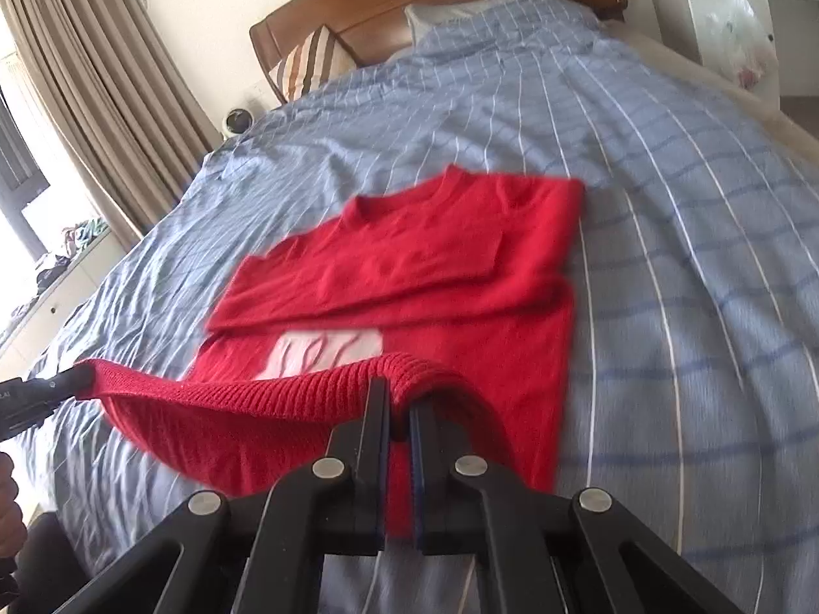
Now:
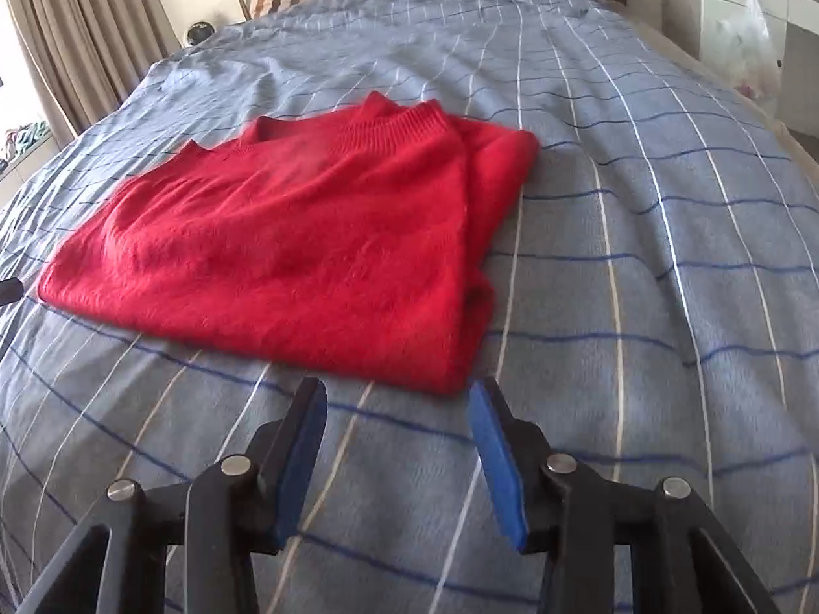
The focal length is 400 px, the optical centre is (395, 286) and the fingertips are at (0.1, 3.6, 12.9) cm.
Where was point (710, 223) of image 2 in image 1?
[713, 216]
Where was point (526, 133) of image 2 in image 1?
[574, 179]
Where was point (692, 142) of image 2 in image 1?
[693, 158]
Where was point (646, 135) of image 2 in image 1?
[660, 160]
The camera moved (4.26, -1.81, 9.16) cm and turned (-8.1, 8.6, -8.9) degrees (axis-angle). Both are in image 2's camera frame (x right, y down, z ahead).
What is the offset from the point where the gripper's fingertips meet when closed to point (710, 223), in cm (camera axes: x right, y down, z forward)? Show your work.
Match in image 1: (713, 216)
Lens distortion: too large to triangulate
Depth by eye ≈ 16.5 cm
Right of the camera ≈ 17.2 cm
Down from the camera ≈ -3.4 cm
From the fingertips = (right, down, depth) − fingertips = (17.2, -3.4, 16.5) − (0.1, 3.6, 12.9) = (17.1, -7.0, 3.6) cm
Between the fingers? no
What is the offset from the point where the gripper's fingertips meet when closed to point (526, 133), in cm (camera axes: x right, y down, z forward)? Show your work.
Match in image 1: (574, 179)
Lens distortion: too large to triangulate
Depth by eye ≈ 23.7 cm
Right of the camera ≈ 8.6 cm
Down from the camera ≈ -10.0 cm
From the fingertips = (right, down, depth) − fingertips = (8.6, -10.0, 23.7) − (0.1, 3.6, 12.9) = (8.5, -13.6, 10.8) cm
Between the fingers? no
